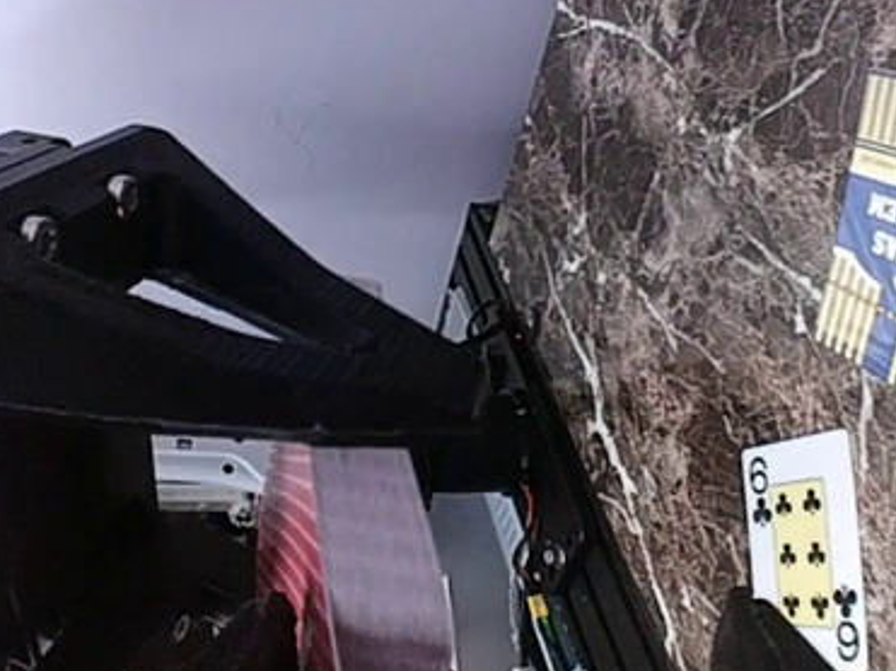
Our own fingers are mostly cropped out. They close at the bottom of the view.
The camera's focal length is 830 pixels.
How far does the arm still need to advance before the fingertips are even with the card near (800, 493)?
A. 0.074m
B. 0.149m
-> B
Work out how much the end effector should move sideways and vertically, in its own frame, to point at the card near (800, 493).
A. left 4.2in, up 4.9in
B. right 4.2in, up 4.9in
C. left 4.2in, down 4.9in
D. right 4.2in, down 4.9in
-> D
